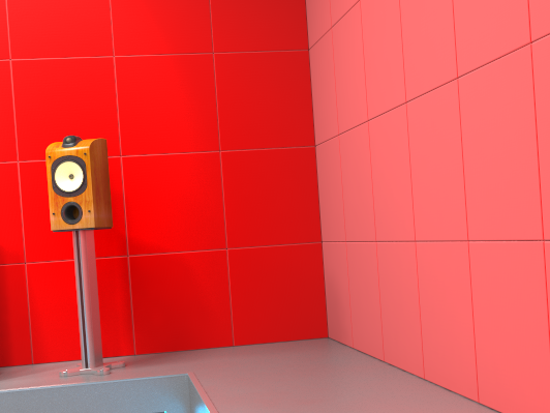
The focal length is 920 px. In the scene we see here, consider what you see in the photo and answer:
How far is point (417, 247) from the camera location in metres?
3.28

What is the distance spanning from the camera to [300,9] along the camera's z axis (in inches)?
189

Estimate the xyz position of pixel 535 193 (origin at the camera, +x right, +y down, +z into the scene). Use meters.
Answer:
(0.67, -0.03, 2.35)

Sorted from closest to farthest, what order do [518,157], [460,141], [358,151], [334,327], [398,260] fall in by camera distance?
[518,157] < [460,141] < [398,260] < [358,151] < [334,327]

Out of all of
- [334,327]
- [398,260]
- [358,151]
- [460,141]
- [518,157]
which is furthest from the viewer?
[334,327]

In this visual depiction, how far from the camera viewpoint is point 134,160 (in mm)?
4621

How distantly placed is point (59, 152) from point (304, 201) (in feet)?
4.38

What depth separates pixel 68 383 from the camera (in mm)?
3774

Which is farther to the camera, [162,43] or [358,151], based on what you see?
[162,43]

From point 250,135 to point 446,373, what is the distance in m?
2.03

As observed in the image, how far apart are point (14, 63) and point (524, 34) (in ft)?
9.55

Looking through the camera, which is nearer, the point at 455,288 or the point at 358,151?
the point at 455,288

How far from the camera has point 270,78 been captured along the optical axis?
4760mm

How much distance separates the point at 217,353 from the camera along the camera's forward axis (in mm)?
4434

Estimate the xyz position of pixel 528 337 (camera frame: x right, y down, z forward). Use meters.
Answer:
(0.68, 0.35, 2.43)

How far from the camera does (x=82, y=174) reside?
4016mm

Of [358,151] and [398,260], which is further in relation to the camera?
[358,151]

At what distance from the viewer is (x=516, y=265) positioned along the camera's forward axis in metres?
2.48

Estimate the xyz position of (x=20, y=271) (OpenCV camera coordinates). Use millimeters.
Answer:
(-1252, 321, 4502)

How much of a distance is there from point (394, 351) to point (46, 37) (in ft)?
7.66

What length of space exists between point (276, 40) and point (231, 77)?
1.00 feet

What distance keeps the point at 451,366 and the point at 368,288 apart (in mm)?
969

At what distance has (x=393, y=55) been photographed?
343 cm
